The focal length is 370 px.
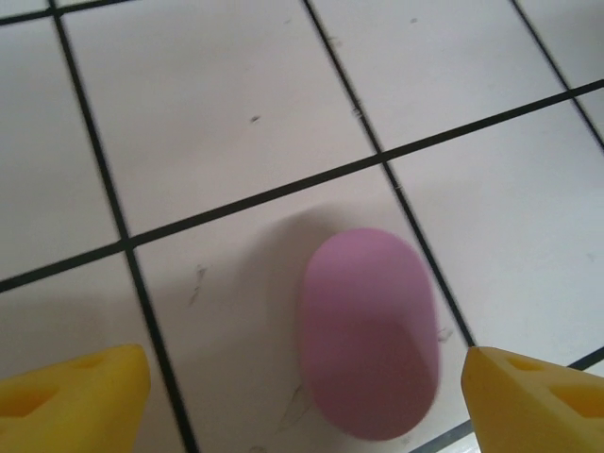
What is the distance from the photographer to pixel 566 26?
0.179 m

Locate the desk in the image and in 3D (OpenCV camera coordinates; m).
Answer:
(236, 113), at (-0.025, -0.045, 0.144)

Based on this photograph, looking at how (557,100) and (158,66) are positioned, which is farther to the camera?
(557,100)

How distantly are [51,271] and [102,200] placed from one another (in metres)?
0.028

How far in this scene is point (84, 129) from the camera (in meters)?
0.135

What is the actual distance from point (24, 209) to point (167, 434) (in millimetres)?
88

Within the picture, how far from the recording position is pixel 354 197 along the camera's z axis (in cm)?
14.2

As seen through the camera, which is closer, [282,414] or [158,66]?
[282,414]

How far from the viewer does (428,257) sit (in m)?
0.140

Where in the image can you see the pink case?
(370, 331)

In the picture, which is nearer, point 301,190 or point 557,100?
point 301,190

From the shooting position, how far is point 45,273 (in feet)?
0.396

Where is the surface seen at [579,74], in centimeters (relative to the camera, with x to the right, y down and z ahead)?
(13.1, -7.2, 17.3)

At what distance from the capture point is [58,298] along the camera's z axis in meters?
0.119

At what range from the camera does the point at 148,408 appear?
11.5cm

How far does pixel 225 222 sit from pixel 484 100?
0.404 feet

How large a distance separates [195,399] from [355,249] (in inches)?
2.72

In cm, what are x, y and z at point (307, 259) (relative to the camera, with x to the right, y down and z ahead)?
(0.2, 1.1, 13.3)

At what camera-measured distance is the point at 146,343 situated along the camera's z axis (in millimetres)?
120
